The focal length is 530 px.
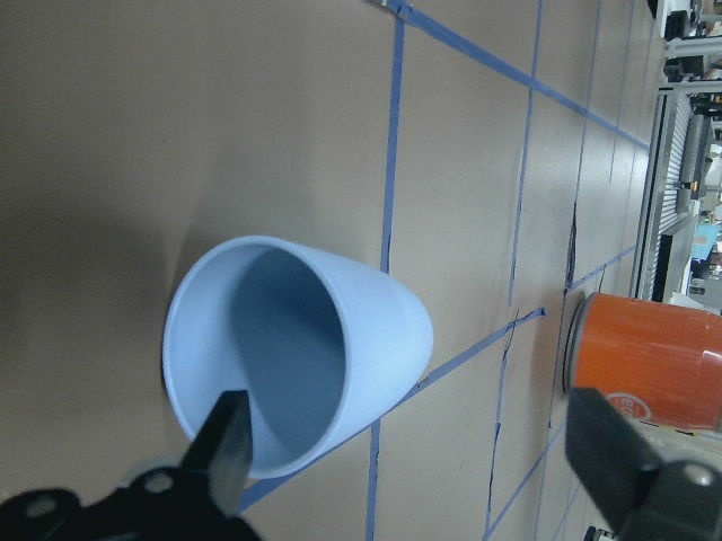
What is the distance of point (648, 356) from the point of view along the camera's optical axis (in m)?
0.708

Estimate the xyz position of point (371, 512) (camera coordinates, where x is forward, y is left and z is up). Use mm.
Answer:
(351, -1, -163)

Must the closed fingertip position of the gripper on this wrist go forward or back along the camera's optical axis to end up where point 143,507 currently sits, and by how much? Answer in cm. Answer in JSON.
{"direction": "back", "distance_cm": 6.8}

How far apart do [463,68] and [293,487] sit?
287 mm

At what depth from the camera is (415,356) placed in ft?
0.742

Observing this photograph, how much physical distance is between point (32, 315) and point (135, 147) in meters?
0.062

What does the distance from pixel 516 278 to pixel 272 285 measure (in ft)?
1.147

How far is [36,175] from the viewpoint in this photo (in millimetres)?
152

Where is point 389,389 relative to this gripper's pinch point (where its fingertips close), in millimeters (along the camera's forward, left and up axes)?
(43, 4, -8)

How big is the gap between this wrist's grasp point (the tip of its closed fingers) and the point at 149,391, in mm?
100

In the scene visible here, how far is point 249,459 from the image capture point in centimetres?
14.3

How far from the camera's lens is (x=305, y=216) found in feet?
0.827

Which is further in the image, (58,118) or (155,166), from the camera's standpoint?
(155,166)

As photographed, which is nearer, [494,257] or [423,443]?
[423,443]

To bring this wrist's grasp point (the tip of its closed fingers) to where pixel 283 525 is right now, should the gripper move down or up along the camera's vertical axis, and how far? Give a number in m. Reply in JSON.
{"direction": "down", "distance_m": 0.095}

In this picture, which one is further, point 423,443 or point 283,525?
point 423,443

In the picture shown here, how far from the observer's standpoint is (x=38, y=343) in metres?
0.160

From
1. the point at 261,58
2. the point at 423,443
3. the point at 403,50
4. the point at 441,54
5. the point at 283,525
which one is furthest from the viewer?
the point at 423,443

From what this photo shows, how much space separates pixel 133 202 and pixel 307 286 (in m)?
0.093

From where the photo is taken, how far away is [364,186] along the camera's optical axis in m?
0.289

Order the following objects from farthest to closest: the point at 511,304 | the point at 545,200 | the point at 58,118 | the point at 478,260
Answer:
the point at 545,200, the point at 511,304, the point at 478,260, the point at 58,118

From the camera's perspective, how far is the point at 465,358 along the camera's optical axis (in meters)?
0.446

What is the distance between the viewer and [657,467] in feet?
0.347

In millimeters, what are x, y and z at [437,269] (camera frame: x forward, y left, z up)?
(377, -48, -1)

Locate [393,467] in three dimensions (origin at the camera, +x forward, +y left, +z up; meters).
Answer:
(0.367, -0.016, -0.139)

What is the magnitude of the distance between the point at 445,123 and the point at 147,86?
0.719 ft

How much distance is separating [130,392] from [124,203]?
0.067 m
